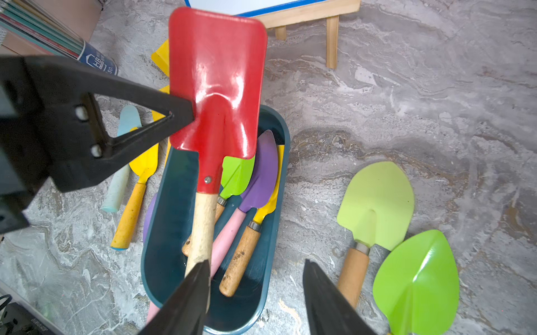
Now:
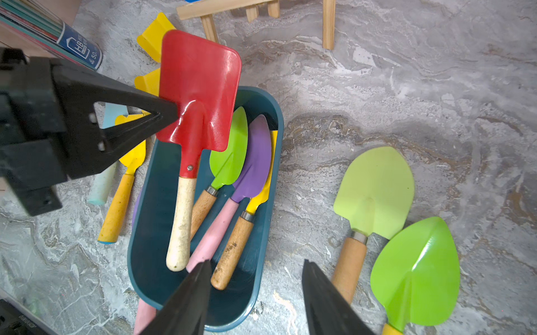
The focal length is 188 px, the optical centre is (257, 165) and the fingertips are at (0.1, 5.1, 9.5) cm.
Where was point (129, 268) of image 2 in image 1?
[142, 274]
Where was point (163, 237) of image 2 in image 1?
[173, 244]
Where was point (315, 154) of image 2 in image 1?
[319, 167]
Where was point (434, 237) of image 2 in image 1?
[433, 249]
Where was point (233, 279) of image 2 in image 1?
[240, 286]
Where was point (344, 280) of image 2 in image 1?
[347, 289]
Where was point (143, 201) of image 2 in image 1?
[157, 209]
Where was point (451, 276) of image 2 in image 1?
[451, 288]
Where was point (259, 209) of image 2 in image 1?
[266, 219]
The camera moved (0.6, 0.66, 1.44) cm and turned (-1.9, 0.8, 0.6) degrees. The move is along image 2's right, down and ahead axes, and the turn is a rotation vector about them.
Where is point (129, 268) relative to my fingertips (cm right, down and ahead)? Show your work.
In image 1: (142, 274)
Lens distortion: small
Corrected for the turn = (142, 274) rotated by (1.9, -0.8, -0.6) degrees = (142, 268)
Disparity in x = 142 − 129 = 13 px
Pixels from centre = 142 − 257 = -115 px
Depth = (focal length × move right − pixels from centre × move ahead) ÷ disparity = (188 × 0.6 − (-115) × 1.44) ÷ 13 = (112.8 − (-165.6)) ÷ 13 = 278.4 ÷ 13 = 21.4 cm
Right of the camera ≈ -14.6 cm
Down from the camera ≈ 11.0 cm
From the fingertips = (right, down, depth) − fingertips = (-14.6, 11.0, 21.4) − (0.1, 5.1, 9.5) = (-14.7, 5.9, 11.9) cm
Would the fingertips close on that exact spot? no
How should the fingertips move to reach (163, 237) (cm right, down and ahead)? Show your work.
In image 1: (173, 244)
Lens distortion: small
Corrected for the turn = (173, 244) rotated by (1.9, -0.8, -0.6) degrees = (172, 238)
Disparity in x = 172 − 163 = 9 px, too small to triangulate
Depth ≈ 26.3 cm
Right of the camera ≈ -13.2 cm
Down from the camera ≈ 9.5 cm
From the fingertips = (right, down, depth) − fingertips = (-13.2, 9.5, 26.3) − (0.1, 5.1, 9.5) = (-13.3, 4.4, 16.8) cm
Would the fingertips close on that exact spot? no
